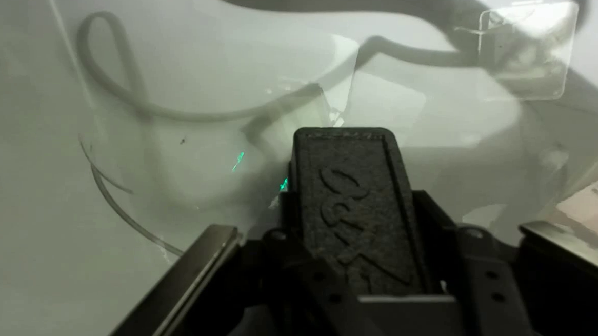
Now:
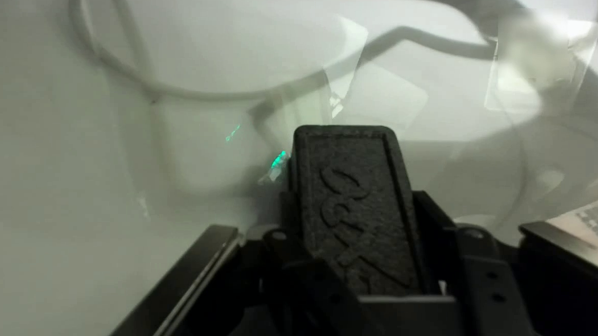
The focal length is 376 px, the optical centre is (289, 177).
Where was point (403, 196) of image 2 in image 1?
on the gripper
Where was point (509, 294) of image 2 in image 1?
on the gripper
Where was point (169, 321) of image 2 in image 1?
on the gripper
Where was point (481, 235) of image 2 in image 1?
on the gripper
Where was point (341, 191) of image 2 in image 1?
moved
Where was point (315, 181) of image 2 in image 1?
moved
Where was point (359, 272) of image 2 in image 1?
moved
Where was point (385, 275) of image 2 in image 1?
moved
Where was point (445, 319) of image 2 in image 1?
on the gripper
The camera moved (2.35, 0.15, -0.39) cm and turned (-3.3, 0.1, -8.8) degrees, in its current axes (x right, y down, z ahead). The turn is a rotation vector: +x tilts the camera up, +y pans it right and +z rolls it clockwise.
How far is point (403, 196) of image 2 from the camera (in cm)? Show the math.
Same point in image 1: it moves with the camera, so can't triangulate
Depth by eye ~ 15.5 cm
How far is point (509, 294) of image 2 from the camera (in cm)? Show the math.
Same point in image 1: it moves with the camera, so can't triangulate
Depth by eye ~ 8.9 cm
